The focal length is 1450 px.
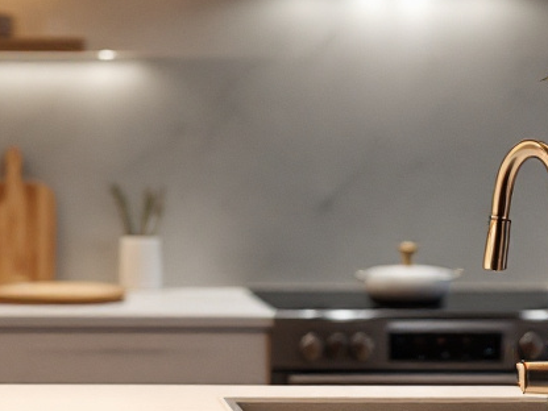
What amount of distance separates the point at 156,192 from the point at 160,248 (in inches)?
7.4

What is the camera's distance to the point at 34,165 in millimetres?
4519

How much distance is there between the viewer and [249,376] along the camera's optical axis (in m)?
3.92

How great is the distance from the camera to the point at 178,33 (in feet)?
14.9

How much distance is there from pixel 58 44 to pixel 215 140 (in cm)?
64

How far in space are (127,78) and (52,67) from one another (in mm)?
240

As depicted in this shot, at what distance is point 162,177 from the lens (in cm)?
457

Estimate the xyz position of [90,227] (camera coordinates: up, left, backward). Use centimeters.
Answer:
(-7, 58, -455)

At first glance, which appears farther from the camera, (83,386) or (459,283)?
(459,283)

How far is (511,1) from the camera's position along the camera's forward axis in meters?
4.65

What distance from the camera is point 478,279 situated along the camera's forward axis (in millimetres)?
4731

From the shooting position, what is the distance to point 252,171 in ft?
15.1

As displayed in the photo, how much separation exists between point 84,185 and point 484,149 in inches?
49.3

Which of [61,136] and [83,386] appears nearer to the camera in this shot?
[83,386]

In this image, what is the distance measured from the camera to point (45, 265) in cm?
447

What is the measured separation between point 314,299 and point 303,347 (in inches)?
17.7

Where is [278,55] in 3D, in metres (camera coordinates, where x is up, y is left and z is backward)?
(0.47, -0.01, -4.58)

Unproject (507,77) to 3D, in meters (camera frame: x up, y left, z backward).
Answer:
(0.41, -0.72, -4.67)

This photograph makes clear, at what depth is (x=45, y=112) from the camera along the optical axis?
4520 millimetres

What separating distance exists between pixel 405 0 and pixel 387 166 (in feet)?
1.72
